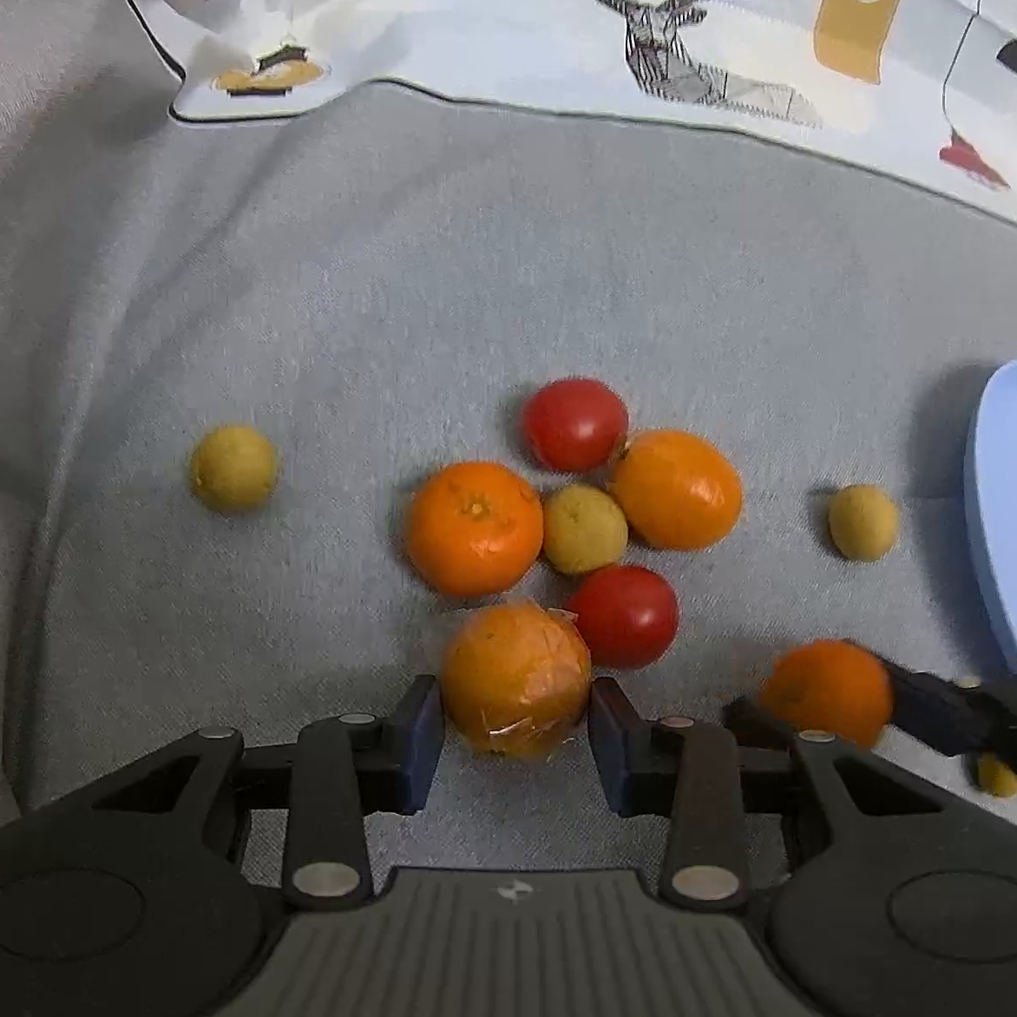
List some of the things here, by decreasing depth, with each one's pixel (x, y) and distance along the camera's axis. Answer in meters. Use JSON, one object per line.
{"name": "green olive", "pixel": [863, 521], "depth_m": 0.207}
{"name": "red cherry tomato", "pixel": [576, 424], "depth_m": 0.193}
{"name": "green olive", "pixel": [586, 530], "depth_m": 0.185}
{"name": "red cherry tomato", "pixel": [627, 616], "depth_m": 0.174}
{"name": "green olive", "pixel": [233, 469], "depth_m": 0.173}

